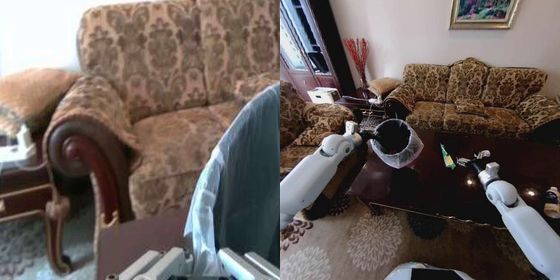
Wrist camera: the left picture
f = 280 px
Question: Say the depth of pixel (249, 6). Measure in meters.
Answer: 1.735 meters

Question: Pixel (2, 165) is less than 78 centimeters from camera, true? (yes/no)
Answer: No

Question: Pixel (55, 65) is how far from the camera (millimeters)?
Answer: 2066 millimeters

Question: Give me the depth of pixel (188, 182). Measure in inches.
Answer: 49.8 inches

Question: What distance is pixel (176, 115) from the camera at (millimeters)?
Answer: 1691 millimeters

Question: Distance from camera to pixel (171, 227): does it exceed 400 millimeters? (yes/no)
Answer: Yes

